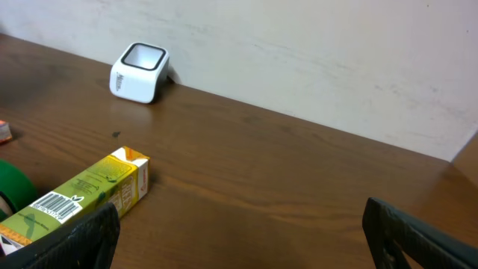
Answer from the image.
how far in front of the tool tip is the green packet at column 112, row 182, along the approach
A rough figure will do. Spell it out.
Twelve centimetres.
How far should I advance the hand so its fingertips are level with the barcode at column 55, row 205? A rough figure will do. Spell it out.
Eight centimetres.
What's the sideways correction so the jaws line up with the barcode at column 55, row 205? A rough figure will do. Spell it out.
Fifteen centimetres left.
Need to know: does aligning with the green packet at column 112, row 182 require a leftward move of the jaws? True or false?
True.
